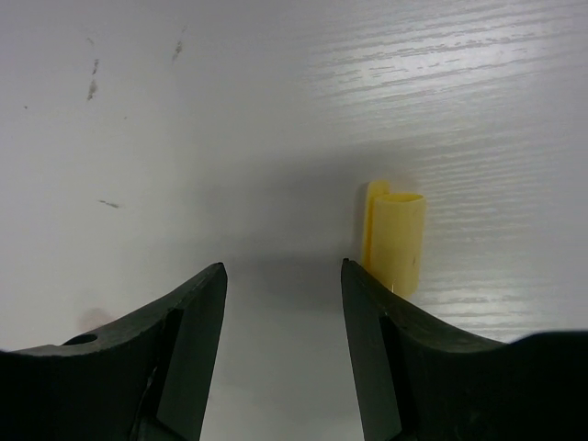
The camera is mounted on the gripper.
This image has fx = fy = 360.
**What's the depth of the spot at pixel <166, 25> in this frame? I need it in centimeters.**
14.5 cm

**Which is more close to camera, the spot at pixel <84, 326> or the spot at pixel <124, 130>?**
The spot at pixel <124, 130>

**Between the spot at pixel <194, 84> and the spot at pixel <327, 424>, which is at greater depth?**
The spot at pixel <327, 424>

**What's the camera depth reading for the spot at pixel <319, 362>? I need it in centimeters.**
16.7 cm

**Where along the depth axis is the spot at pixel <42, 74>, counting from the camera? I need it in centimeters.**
16.1 cm

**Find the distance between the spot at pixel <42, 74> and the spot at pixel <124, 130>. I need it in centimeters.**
4.6 cm

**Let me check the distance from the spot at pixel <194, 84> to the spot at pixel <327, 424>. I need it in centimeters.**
16.6 cm

